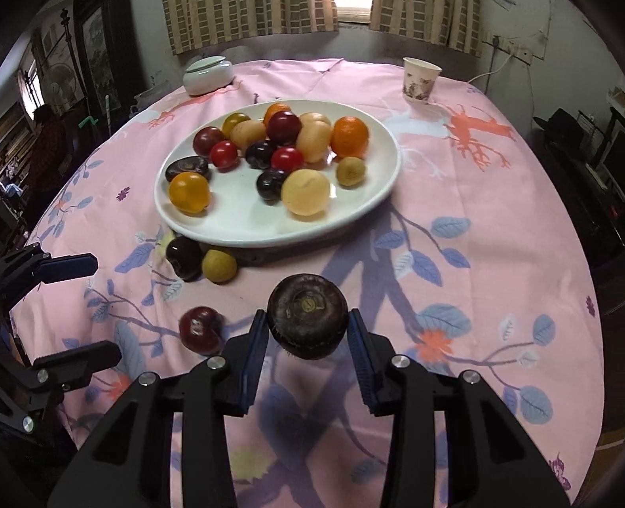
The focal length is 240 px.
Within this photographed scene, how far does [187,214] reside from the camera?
8.06 inches

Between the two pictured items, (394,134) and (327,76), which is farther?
(327,76)

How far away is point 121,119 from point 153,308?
1.744 meters

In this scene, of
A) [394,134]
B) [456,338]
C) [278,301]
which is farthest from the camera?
[394,134]

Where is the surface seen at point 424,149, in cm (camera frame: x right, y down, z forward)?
(14.1, -13.0, 26.1)

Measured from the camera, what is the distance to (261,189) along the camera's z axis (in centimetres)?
20.1

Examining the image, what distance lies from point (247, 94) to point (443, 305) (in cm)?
48.5

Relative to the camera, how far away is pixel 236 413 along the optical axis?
64 mm

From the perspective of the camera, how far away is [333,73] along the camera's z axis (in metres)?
0.457

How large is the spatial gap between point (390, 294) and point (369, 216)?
0.074 metres

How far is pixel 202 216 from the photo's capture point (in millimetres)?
206

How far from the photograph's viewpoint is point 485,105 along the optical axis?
0.366 m

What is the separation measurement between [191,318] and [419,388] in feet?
0.445

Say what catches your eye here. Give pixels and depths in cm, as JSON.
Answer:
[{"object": "dark brown round fruit", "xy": [309, 309], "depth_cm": 11.3}]

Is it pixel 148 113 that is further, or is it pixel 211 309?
pixel 148 113

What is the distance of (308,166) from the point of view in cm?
24.1

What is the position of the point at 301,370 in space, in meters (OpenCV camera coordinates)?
(-0.006, 0.072, 0.139)

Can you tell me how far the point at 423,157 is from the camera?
0.829 feet
